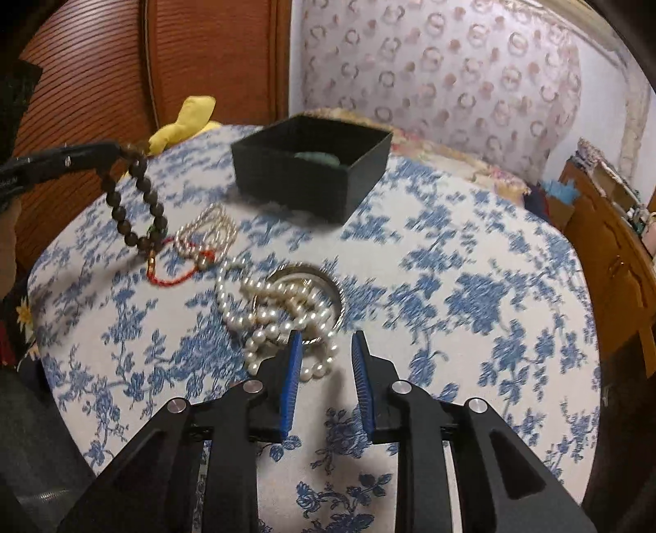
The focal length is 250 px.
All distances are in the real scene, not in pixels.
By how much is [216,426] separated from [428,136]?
2210 mm

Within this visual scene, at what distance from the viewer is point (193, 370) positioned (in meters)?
0.13

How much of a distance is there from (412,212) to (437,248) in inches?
2.05

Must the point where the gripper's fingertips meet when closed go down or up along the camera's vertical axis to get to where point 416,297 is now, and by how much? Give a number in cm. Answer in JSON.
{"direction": "up", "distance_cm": 2.1}

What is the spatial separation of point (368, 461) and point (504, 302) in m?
0.16

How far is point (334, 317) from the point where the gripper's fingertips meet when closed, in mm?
31

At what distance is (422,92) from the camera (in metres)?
1.47

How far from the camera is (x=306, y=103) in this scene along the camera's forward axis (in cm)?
194.6

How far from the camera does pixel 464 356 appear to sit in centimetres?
14.6

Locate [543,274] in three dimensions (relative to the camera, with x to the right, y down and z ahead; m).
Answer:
(0.233, -0.002, 0.196)

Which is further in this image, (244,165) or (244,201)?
(244,201)

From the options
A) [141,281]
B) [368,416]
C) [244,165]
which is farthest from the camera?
[244,165]

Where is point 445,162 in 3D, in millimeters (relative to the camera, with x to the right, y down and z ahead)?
(561, -539, 1017)

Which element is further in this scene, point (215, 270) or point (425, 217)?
point (425, 217)

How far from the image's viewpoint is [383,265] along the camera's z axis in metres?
0.19

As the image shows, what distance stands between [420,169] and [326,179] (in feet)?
0.60

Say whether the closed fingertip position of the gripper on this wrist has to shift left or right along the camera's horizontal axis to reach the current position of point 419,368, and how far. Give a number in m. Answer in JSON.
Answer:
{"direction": "right", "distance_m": 0.056}

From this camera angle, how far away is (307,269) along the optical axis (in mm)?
177

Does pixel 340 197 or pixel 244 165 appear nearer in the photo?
pixel 340 197

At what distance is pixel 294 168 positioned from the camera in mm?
198

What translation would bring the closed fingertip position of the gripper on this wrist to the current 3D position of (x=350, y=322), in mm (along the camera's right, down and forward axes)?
(15, -7, 32)

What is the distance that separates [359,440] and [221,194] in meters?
0.26

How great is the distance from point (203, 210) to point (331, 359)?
0.20 metres

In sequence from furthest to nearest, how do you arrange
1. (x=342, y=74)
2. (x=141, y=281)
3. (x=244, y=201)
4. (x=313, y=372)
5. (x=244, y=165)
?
(x=342, y=74) → (x=244, y=201) → (x=244, y=165) → (x=141, y=281) → (x=313, y=372)

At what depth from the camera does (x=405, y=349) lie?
150 mm

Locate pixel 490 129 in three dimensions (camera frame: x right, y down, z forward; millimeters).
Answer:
(1259, -1135, 1394)

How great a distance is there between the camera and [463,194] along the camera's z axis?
10.88 inches
